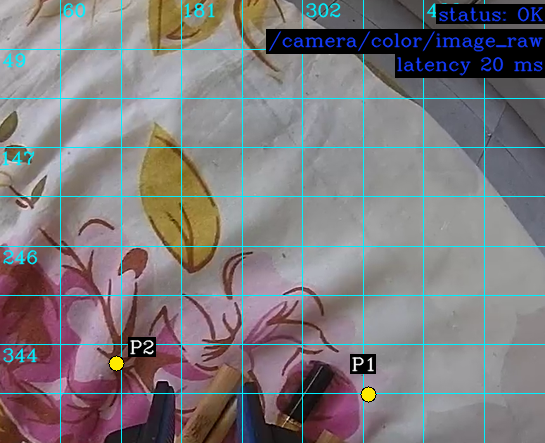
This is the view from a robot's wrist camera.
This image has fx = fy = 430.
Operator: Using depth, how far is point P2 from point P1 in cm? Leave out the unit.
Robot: 9.0
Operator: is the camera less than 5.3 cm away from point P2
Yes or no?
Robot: No.
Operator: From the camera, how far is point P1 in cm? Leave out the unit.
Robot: 14.7
